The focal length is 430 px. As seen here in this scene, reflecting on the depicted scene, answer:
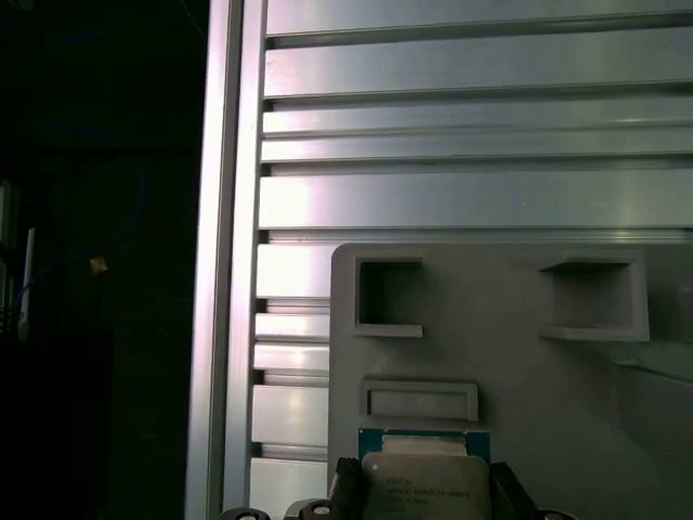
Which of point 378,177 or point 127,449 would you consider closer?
point 378,177

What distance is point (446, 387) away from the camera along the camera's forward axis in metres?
0.218

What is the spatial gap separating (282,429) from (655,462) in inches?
7.74

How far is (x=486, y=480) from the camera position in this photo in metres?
0.136

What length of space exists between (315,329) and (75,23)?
4.849 feet

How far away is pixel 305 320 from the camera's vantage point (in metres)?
0.238

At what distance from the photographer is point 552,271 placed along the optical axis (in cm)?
22.3

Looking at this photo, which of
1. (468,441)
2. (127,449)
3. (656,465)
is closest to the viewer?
(468,441)

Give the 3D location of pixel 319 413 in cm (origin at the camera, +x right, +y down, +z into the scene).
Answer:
(-1.4, 8.0, 23.2)

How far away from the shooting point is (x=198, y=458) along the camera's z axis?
233 mm

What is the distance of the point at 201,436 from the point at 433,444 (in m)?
0.140

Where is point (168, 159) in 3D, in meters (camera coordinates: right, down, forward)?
(-0.494, -0.296, 1.183)

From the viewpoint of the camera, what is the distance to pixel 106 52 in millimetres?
1223

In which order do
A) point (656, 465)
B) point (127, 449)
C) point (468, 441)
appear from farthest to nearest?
1. point (127, 449)
2. point (656, 465)
3. point (468, 441)

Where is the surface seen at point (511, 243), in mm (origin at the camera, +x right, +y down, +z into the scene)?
(88, -12, 229)

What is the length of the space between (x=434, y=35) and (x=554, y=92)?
2.94 inches

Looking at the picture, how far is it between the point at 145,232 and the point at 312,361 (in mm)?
1090

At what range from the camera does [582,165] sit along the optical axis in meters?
0.232

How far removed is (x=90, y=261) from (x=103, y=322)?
0.175m

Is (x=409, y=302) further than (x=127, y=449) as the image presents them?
No

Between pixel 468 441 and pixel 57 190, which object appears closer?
pixel 468 441

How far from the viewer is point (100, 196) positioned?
118.8cm

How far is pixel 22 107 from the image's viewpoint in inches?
48.80
